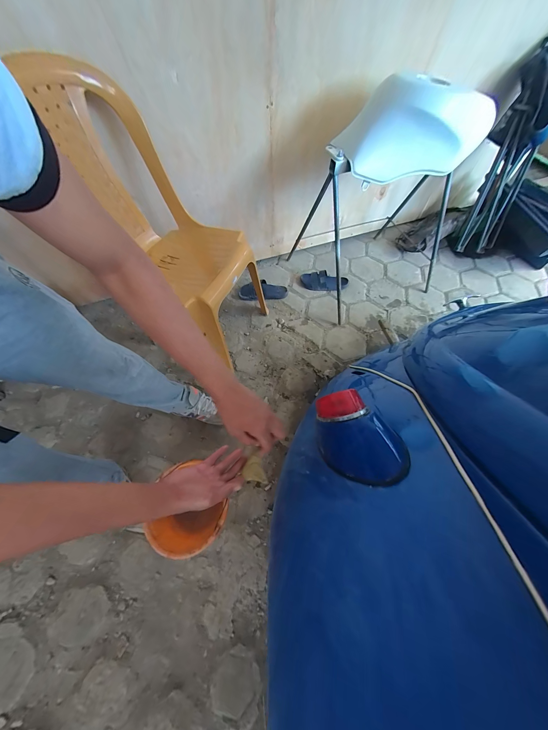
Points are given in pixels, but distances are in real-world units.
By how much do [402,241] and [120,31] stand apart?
1.417 meters

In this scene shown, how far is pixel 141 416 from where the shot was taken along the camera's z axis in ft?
3.354

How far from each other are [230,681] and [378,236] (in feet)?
6.509

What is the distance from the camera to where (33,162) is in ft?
0.639

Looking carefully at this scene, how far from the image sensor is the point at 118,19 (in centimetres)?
71.0

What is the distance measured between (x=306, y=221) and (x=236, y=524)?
128.0 cm

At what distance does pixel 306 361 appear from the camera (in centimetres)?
113.9

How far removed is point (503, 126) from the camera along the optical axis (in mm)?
1130

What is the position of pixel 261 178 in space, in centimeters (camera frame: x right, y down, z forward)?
(-5.6, -84.7, 113.7)

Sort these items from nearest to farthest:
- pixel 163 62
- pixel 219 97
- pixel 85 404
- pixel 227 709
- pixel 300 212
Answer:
pixel 227 709
pixel 163 62
pixel 219 97
pixel 85 404
pixel 300 212

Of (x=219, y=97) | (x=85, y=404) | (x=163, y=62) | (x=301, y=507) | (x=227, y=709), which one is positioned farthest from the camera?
(x=85, y=404)

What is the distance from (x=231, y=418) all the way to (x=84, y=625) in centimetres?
87.2

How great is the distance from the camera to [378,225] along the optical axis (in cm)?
140.6

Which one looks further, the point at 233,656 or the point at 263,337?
the point at 263,337

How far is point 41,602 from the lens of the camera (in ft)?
2.448

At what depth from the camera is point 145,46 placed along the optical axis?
74.7 centimetres

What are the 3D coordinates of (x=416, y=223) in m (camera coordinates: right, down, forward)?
(0.914, -0.908, 1.605)

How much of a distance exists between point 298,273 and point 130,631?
5.073 feet

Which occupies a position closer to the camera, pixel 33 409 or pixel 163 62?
pixel 163 62

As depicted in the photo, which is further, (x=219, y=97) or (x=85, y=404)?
(x=85, y=404)

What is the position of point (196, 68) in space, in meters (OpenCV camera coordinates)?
(-0.250, -0.960, 0.812)

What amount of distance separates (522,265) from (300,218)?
1.324m

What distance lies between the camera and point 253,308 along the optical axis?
4.241 ft
